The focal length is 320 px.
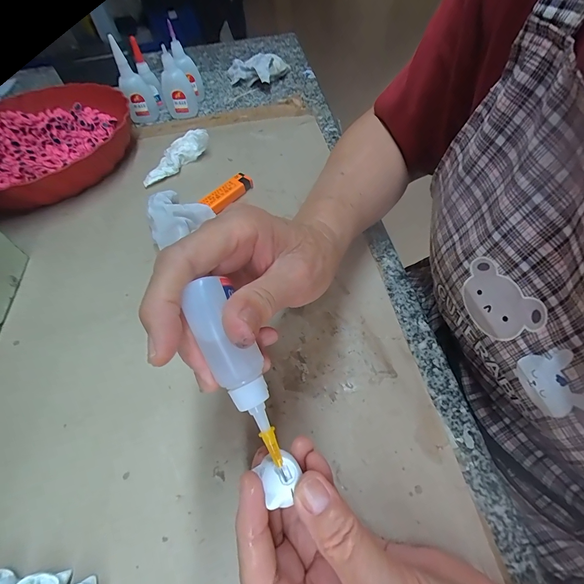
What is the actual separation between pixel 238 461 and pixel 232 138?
1.280 ft

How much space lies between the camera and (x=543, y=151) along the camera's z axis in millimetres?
160

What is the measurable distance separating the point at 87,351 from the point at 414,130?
33.1 centimetres

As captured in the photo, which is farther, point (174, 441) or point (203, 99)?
point (203, 99)

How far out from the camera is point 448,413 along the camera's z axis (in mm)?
223

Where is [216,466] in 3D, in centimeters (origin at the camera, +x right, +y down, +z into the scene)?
(-4.8, 11.1, 20.4)

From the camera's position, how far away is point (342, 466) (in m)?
0.199

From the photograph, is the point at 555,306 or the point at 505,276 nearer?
the point at 555,306

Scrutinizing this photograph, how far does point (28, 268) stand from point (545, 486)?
1.582ft

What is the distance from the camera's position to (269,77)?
20.64 inches

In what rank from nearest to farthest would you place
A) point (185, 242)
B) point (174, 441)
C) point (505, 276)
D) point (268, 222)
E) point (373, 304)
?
point (185, 242)
point (268, 222)
point (505, 276)
point (174, 441)
point (373, 304)

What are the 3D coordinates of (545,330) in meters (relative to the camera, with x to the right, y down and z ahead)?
(0.131, 0.020, 0.166)

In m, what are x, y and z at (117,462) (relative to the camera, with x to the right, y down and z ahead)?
(-0.114, 0.111, 0.209)

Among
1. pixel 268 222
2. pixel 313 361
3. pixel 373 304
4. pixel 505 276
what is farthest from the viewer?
pixel 373 304

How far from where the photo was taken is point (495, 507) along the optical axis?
7.52 inches

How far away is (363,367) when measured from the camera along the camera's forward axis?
238 millimetres

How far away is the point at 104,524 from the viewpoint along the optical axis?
0.629 ft

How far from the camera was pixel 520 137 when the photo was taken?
17.5 centimetres

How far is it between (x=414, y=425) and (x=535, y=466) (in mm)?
103

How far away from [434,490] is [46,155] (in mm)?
579

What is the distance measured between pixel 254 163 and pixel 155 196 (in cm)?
13.8

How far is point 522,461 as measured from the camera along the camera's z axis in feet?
0.765

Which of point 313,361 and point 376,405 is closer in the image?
point 376,405
